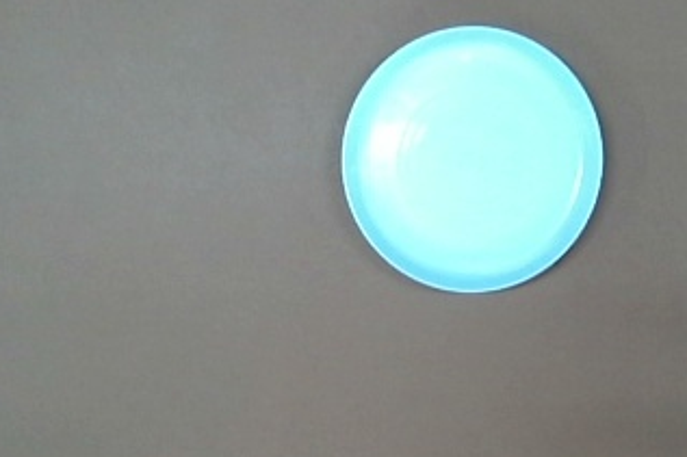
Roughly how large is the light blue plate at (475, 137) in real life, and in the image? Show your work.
Physical size ≈ 18.5 cm
Edge pixels: (472, 27), (472, 291)
Size in pixels = 291 - 27 = 264 px
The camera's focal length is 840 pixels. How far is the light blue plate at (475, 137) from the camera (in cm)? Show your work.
Depth = focal length × physical size / size in pixels = 840 × 18.5 / 264 = 58.9 cm
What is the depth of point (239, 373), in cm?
65.1
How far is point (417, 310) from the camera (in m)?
0.635
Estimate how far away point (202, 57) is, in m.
0.612
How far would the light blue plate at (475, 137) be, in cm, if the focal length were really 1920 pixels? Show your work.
Depth = focal length × physical size / size in pixels = 1920 × 18.5 / 264 = 134.5 cm
